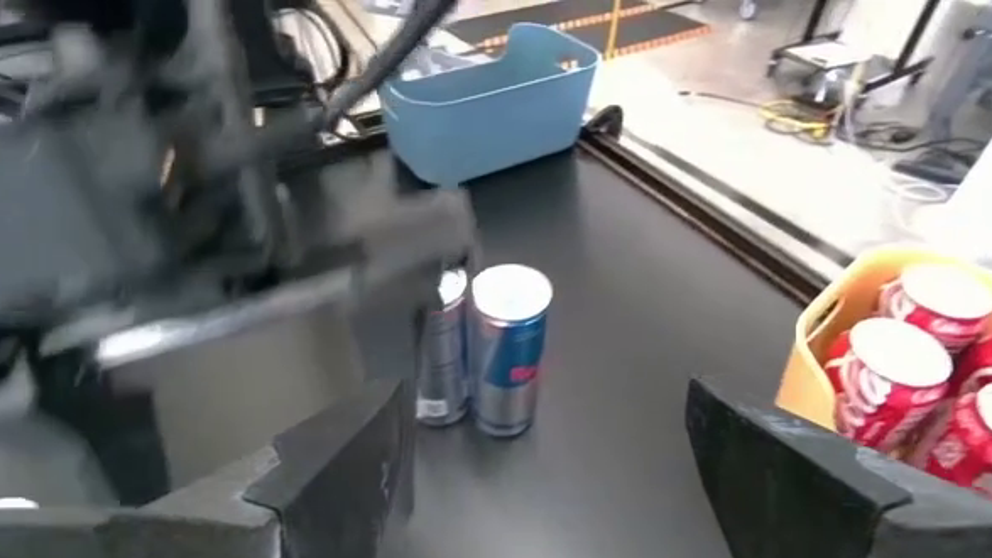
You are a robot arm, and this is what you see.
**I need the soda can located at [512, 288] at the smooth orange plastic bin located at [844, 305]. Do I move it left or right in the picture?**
right

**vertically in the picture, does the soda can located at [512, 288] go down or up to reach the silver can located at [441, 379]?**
down

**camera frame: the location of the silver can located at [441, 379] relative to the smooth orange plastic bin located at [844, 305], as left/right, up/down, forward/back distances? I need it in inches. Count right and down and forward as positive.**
-12.0, 2.2, -0.2

